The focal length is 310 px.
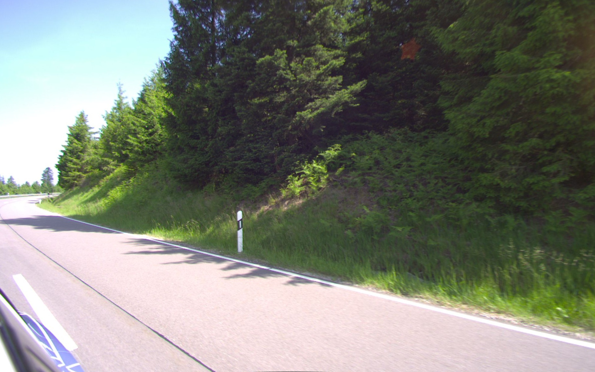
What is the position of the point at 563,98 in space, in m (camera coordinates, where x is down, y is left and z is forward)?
(-1.44, -4.66, 5.31)

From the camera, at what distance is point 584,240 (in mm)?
5393

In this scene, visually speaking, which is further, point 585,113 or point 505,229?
point 505,229

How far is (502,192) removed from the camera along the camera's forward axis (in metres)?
6.60

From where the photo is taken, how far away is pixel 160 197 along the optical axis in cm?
1809

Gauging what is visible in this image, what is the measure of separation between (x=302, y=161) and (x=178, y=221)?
20.9 ft

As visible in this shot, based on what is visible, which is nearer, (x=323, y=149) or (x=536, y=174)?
(x=536, y=174)

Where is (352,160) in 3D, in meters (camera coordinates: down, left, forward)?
(-0.88, -2.21, 11.46)

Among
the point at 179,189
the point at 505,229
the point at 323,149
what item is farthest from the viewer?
the point at 179,189

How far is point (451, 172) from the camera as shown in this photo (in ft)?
26.9

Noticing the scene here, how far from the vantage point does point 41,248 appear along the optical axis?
836cm

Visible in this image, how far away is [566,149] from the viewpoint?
19.0ft

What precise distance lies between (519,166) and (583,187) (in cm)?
105

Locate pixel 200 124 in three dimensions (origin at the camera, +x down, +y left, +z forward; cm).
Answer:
(-298, 468, 1564)

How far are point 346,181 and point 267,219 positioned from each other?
295 centimetres

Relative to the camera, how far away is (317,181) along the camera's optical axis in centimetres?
1128

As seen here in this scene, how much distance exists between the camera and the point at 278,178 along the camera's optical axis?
12429mm

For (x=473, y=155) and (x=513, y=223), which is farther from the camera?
(x=473, y=155)

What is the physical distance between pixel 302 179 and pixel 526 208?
21.8 feet

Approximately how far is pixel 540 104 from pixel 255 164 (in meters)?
8.98

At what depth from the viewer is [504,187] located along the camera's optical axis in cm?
670

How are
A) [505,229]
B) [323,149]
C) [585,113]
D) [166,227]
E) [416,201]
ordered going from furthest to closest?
1. [166,227]
2. [323,149]
3. [416,201]
4. [505,229]
5. [585,113]

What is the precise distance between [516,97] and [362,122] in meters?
9.57
